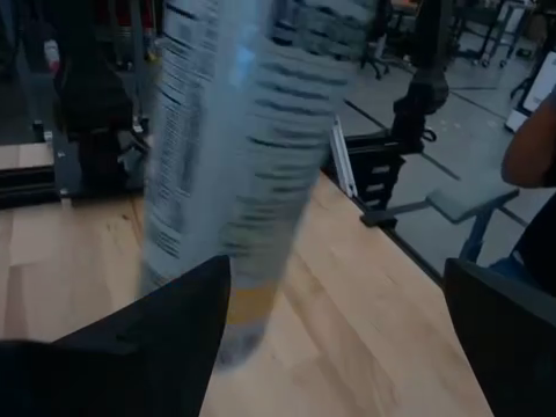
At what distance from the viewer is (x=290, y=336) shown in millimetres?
405

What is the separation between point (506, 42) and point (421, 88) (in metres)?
4.593

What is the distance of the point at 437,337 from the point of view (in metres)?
0.420

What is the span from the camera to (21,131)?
2.395 metres

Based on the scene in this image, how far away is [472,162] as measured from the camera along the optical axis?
2855mm

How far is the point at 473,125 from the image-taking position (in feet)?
11.761

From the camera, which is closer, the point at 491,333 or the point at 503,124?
the point at 491,333

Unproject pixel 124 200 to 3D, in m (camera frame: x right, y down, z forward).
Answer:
(-0.223, -0.011, 0.572)

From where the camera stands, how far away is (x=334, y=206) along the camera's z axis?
621 mm

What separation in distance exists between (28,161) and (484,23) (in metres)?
5.111

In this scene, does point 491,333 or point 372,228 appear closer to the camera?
point 491,333

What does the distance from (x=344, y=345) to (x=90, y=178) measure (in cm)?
42.3

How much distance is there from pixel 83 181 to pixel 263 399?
402 mm

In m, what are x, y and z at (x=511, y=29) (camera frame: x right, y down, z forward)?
(2.758, -2.121, 4.180)

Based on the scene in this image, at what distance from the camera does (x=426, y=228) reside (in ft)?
6.803

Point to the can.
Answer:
[240,151]

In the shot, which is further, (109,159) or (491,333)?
(109,159)

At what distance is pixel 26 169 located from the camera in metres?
0.582
